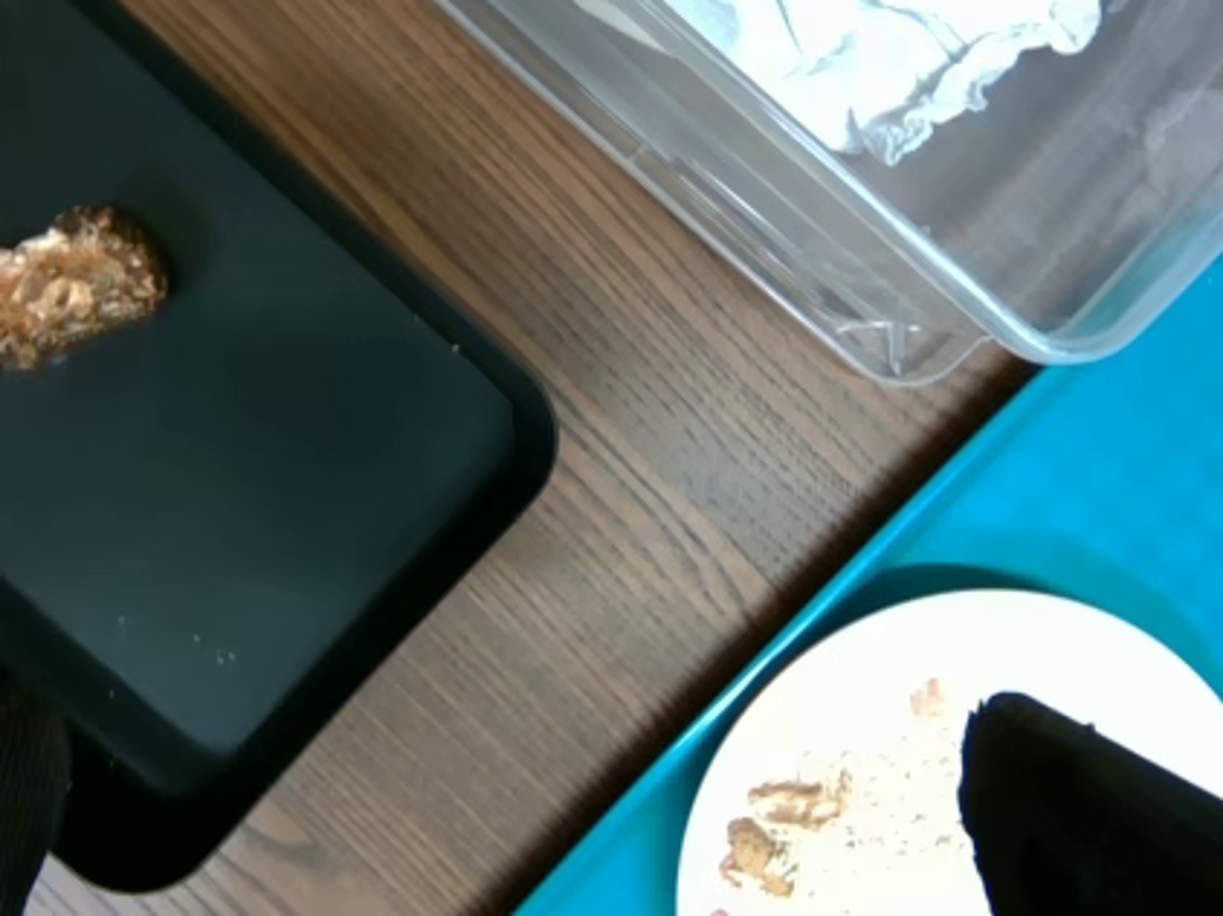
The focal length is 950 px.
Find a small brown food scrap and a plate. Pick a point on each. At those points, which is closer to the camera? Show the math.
Small brown food scrap: at (36, 297), depth ≈ 26.6 cm
Plate: at (859, 711), depth ≈ 29.6 cm
Compare the depths: 26.6 < 29.6
Answer: small brown food scrap
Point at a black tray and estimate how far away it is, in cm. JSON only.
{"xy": [163, 526], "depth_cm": 29.4}
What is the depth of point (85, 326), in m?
0.270
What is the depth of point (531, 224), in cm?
29.9
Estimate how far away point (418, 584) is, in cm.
29.6
